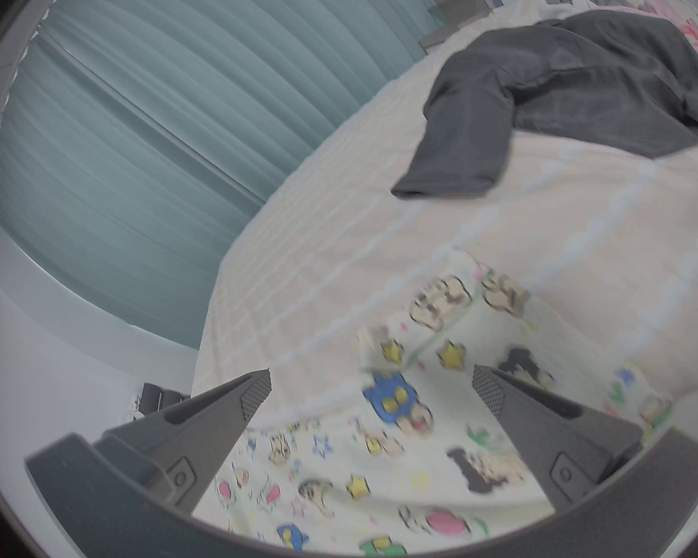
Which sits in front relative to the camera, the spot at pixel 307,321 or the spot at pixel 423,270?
The spot at pixel 423,270
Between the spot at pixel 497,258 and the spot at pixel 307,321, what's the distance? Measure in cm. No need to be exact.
Approximately 24 cm
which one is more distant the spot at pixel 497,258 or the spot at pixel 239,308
The spot at pixel 239,308
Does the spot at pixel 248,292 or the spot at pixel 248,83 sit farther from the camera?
The spot at pixel 248,83
